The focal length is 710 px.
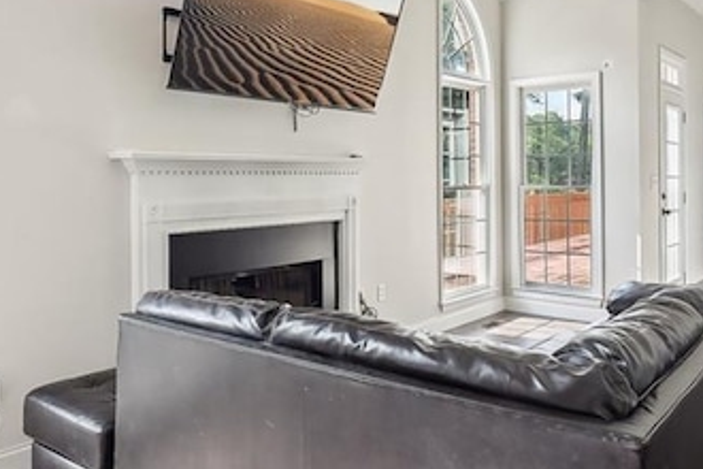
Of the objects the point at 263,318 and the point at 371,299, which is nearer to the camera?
the point at 263,318

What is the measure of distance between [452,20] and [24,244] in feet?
13.0

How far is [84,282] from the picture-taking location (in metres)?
3.02

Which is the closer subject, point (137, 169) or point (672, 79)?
point (137, 169)

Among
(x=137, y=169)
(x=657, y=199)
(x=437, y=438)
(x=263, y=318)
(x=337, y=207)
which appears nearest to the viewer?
(x=437, y=438)

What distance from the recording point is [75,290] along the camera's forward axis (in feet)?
9.81

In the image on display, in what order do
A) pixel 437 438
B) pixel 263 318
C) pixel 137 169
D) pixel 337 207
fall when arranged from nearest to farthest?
pixel 437 438
pixel 263 318
pixel 137 169
pixel 337 207

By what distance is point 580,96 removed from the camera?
5812 millimetres

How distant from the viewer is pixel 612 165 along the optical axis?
5.61 metres

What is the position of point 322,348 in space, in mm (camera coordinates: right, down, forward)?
(-67, 258, 1615)

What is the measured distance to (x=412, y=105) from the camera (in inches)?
197

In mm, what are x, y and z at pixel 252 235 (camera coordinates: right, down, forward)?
(-534, 4, 3781)

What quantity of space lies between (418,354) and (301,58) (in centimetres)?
264

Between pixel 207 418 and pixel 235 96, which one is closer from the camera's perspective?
pixel 207 418

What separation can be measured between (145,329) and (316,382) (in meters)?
0.65

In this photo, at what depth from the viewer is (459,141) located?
5.78 meters

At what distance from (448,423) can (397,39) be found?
3843 mm

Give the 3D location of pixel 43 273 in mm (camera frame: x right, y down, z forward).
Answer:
(-1262, 160, 2866)

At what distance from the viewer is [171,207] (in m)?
3.29

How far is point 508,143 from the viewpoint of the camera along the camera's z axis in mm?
6124

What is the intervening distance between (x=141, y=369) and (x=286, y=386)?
573 mm

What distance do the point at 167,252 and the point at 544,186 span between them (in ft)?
12.3

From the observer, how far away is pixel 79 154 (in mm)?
2975
